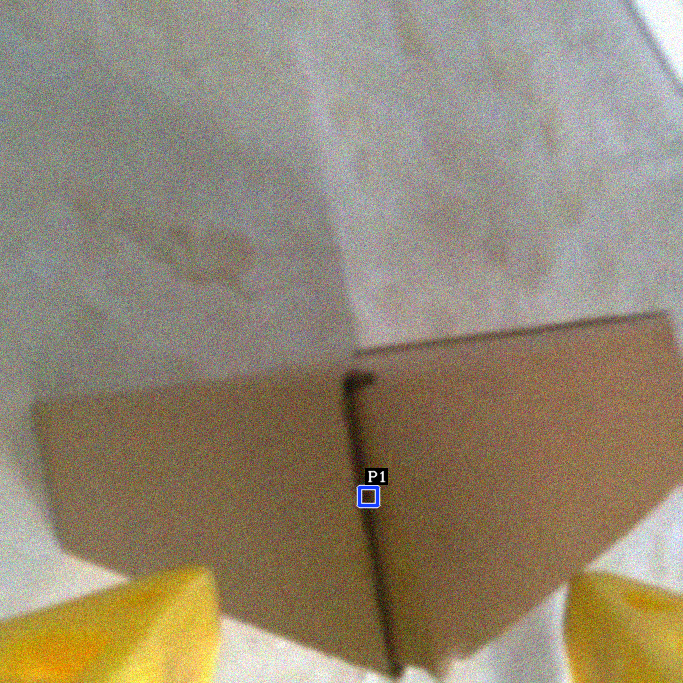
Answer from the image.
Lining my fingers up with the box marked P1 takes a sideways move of 0.4 cm left.
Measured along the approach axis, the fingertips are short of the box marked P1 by 1.3 cm.
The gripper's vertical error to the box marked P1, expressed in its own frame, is 1.0 cm up.
